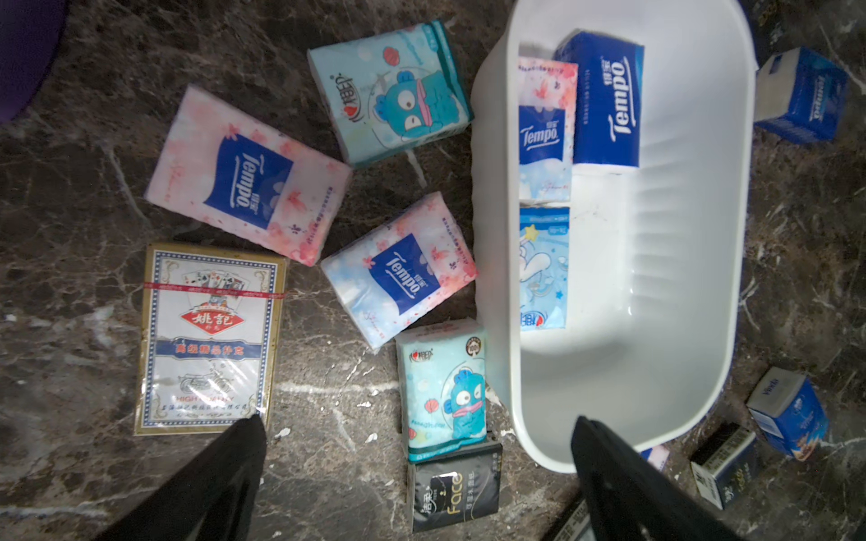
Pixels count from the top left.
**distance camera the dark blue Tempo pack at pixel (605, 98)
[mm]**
182 mm

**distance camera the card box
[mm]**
149 mm

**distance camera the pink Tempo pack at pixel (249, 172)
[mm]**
136 mm

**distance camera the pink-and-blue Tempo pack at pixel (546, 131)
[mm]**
172 mm

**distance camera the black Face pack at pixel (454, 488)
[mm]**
196 mm

